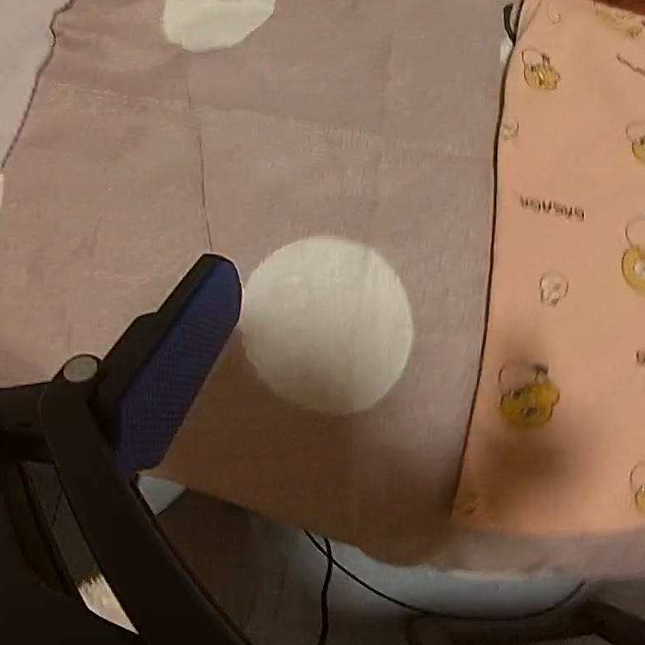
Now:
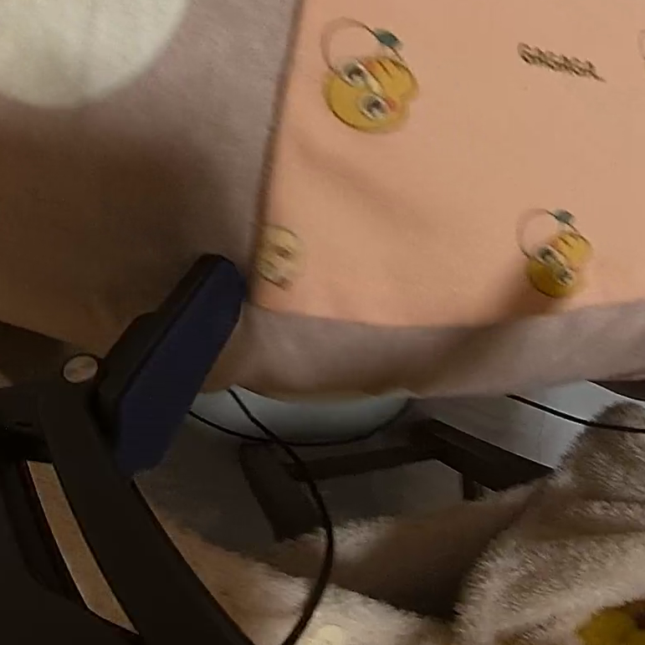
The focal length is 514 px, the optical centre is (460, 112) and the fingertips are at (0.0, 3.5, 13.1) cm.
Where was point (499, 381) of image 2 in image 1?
[621, 568]
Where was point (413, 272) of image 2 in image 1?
[555, 505]
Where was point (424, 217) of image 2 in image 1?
[563, 474]
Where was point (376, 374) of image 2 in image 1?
[529, 561]
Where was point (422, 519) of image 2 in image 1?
out of view
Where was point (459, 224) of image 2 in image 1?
[588, 476]
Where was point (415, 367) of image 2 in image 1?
[556, 558]
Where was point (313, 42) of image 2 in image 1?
[490, 378]
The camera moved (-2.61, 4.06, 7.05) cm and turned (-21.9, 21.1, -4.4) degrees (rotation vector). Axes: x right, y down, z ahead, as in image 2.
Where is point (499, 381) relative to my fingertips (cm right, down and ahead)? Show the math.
Match in image 1: (621, 568)
Lens distortion: too large to triangulate
Depth ≈ 14.1 cm
Right of the camera ≈ 1.2 cm
Down from the camera ≈ 8.2 cm
From the fingertips = (right, down, depth) − fingertips = (1.2, 8.2, 14.1) − (0.0, 3.5, 13.1) = (1.2, 4.7, 1.0) cm
If I closed now, would that point be between the fingertips? no
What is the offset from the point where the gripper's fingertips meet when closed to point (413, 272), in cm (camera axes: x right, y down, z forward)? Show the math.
Match in image 1: (555, 505)
Lens distortion: too large to triangulate
Depth ≈ 11.3 cm
Right of the camera = (x − centre x) × depth ÷ focal length = (413 − 460) × 11.3 ÷ 514 = -1.0 cm
Down from the camera = (y − centre y) × depth ÷ focal length = (272 − 112) × 11.3 ÷ 514 = 3.5 cm
From the fingertips = (right, down, depth) − fingertips = (-1.0, 3.5, 11.3) − (0.0, 3.5, 13.1) = (-1.0, 0.0, -1.8) cm
If I closed now, would that point be between the fingertips? yes
